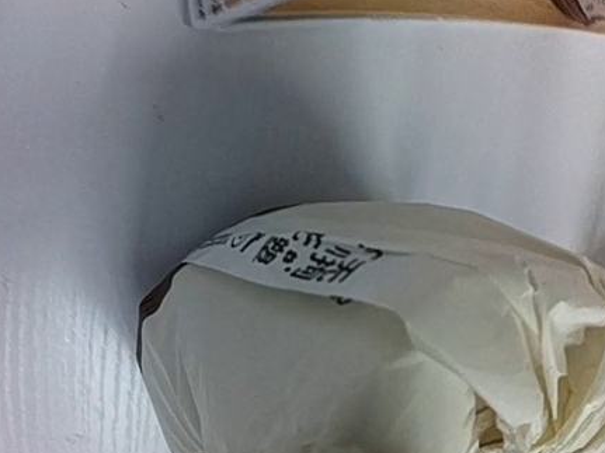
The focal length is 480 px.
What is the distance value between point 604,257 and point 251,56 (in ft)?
1.079

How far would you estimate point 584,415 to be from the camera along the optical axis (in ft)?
0.250

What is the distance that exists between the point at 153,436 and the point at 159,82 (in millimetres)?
134

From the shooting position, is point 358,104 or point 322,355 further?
point 358,104

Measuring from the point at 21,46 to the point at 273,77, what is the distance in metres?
0.086

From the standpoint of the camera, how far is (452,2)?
18.1 centimetres

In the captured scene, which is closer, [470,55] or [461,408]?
[461,408]

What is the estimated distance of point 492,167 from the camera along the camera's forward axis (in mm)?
234

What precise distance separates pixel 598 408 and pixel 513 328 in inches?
1.45

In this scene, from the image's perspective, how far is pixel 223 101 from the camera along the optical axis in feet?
0.515

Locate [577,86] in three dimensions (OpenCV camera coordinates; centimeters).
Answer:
(17.6, -9.1, 26.3)

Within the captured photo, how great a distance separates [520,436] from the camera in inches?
2.75

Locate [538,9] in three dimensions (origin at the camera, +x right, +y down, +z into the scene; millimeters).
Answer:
(123, -115, 212)

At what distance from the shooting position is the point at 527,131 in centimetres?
24.3

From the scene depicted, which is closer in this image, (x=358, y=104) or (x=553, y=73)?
(x=358, y=104)

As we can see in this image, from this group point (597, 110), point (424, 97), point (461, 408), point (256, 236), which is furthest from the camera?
point (597, 110)

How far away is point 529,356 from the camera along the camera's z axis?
0.068 m

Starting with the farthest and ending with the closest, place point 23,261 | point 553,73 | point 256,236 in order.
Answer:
1. point 553,73
2. point 23,261
3. point 256,236

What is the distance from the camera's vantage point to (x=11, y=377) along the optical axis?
0.139 m

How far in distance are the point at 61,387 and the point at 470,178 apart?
0.203 m

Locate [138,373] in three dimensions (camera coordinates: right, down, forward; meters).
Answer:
(-0.060, 0.054, 0.163)

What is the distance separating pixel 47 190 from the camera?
13.4 centimetres

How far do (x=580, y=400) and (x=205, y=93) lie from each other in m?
0.138
